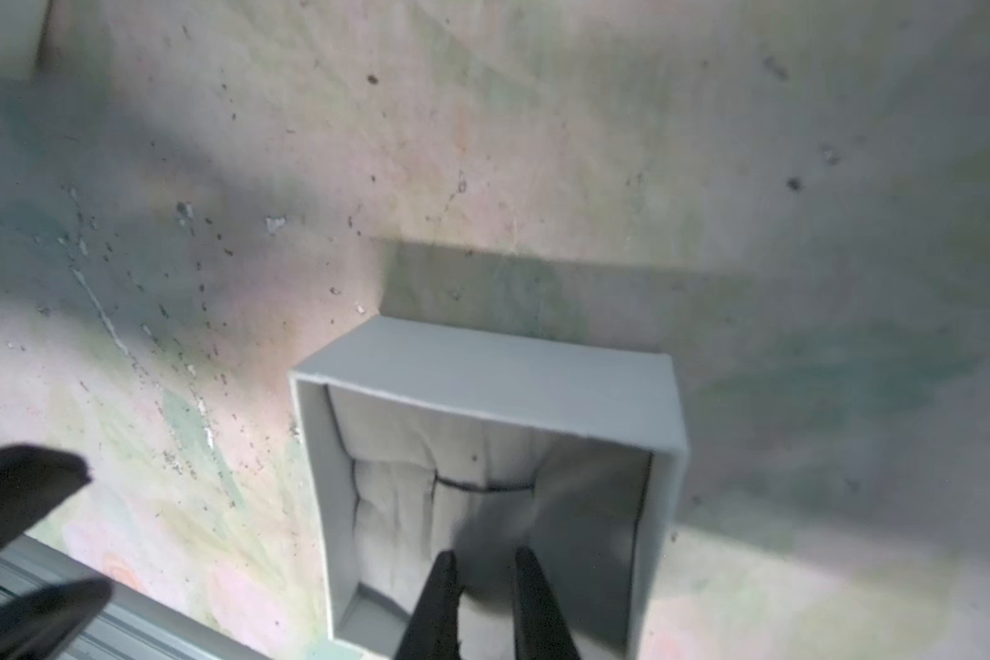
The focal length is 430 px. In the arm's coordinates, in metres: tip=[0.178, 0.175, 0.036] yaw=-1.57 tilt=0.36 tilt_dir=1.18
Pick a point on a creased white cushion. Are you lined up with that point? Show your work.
Creased white cushion: at (401, 489)
Where the gripper would land: (478, 567)
Error right in the image ~ -0.020 m
Error up in the image ~ 0.011 m
Image right, in the arm's axes = (cos(yaw), sin(yaw)) = (cos(-1.57), sin(-1.57)) = (0.001, -1.000)
Image up, in the arm's axes = (-sin(yaw), cos(yaw)) = (1.000, 0.001)
Move = error right * image right + error up * image up = -0.020 * (0.001, -1.000) + 0.011 * (1.000, 0.001) = (0.011, 0.020) m
Target = tip + move = (0.178, 0.175) + (0.011, 0.020) = (0.189, 0.195) m
Distance to move = sqrt(0.011**2 + 0.020**2) = 0.023 m
Lined up (within 0.02 m)? 0.023 >= 0.02, so no
